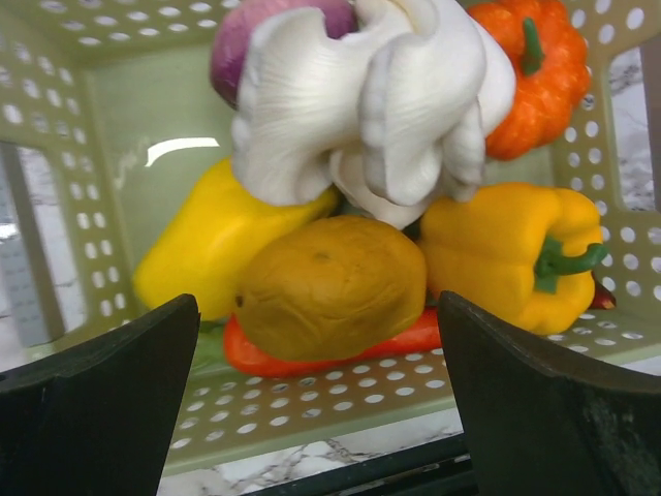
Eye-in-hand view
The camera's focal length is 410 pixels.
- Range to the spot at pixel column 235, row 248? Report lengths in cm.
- It's about 18.9 cm away.
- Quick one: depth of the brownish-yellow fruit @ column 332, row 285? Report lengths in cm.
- Close to 15.6 cm.
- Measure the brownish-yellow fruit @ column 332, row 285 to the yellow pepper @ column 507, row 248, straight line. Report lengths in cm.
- ~7.6 cm
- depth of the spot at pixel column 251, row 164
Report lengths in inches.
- The depth is 5.9 in.
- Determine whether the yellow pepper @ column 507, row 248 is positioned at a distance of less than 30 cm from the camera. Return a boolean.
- True
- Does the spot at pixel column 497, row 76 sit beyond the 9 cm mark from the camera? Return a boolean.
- True
